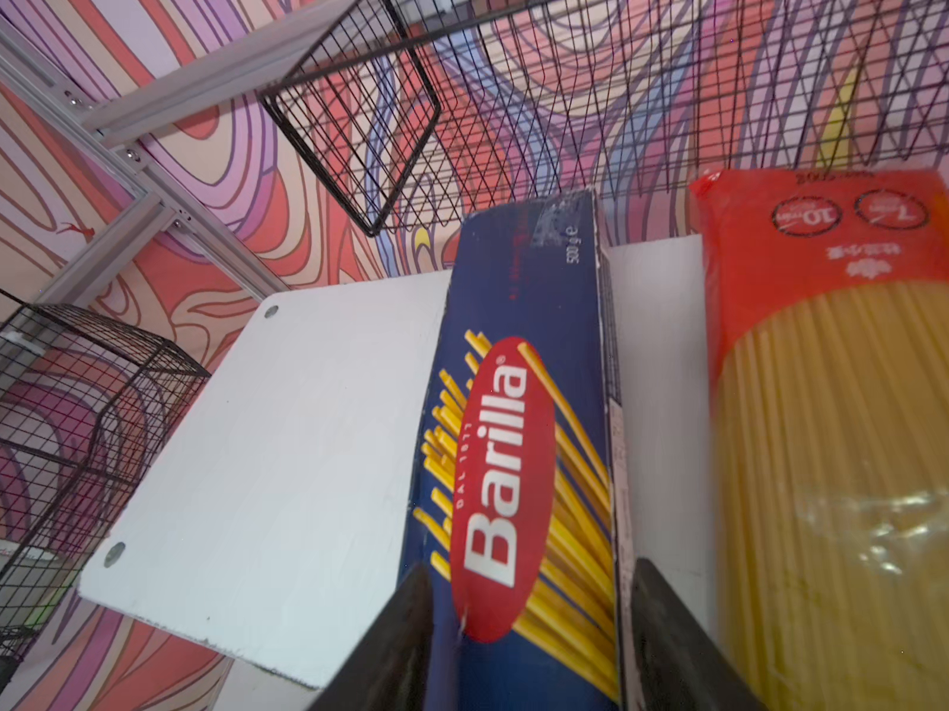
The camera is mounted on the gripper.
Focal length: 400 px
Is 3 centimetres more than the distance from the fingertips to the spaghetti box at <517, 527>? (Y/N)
Y
